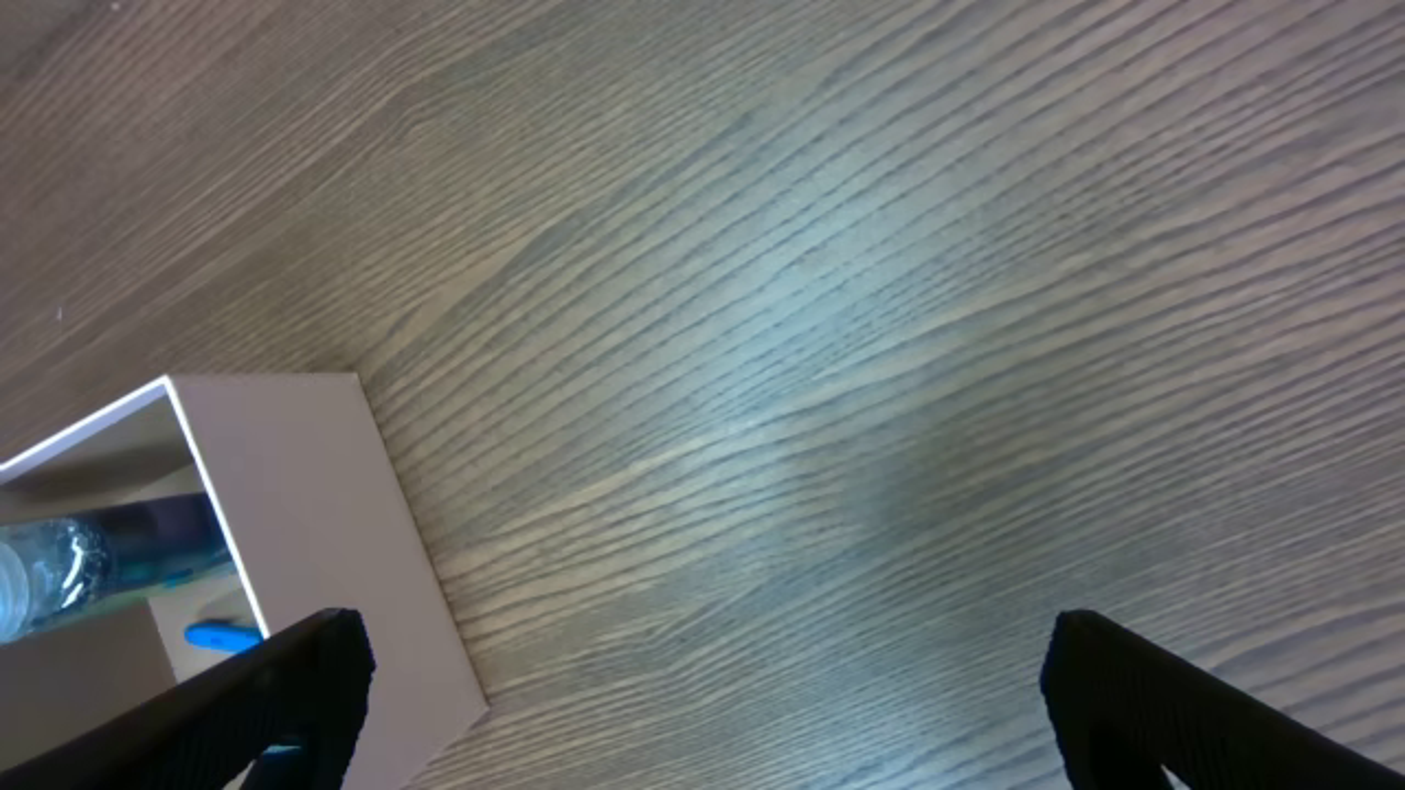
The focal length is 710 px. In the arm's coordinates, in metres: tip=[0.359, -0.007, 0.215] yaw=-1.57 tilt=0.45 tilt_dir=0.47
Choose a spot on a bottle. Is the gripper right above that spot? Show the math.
Bottle: pixel (91, 560)
Spot straight below the gripper: (807, 456)
Error right in the picture ≈ -0.284 m
Error up in the picture ≈ -0.042 m
Picture right, in the arm's axes = (cos(yaw), sin(yaw)) = (cos(-1.57), sin(-1.57)) = (0.001, -1.000)
Picture up, in the arm's axes = (-sin(yaw), cos(yaw)) = (1.000, 0.001)
Move = error right · picture right + error up · picture up = -0.284 · (0.001, -1.000) + (-0.042) · (1.000, 0.001) = (-0.042, 0.284) m
New position = tip + move = (0.359, -0.007) + (-0.042, 0.284) = (0.317, 0.277) m
Distance to move = √((-0.042)² + 0.284²) = 0.287 m
Lined up (within 0.02 m)? 0.287 ≥ 0.02, so no
